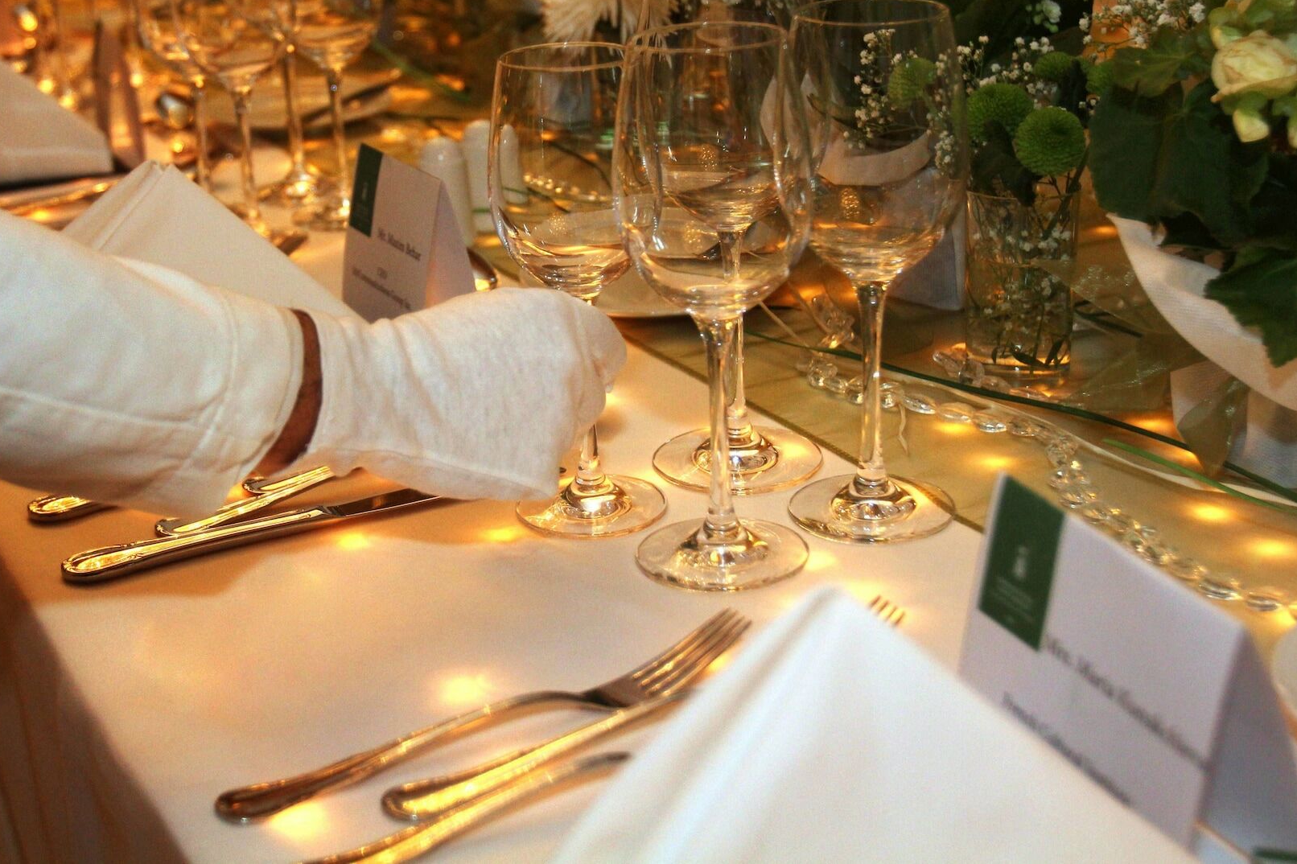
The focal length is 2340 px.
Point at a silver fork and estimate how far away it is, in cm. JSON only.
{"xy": [491, 713], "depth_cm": 72.0}
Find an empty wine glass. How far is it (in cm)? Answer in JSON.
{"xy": [714, 244], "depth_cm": 77.1}
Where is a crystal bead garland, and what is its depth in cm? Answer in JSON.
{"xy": [1057, 457], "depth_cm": 87.6}
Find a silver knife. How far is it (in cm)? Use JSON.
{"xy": [228, 536], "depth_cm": 86.3}
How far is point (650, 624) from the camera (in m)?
0.786
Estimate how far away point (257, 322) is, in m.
0.763
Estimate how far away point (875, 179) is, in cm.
79.6
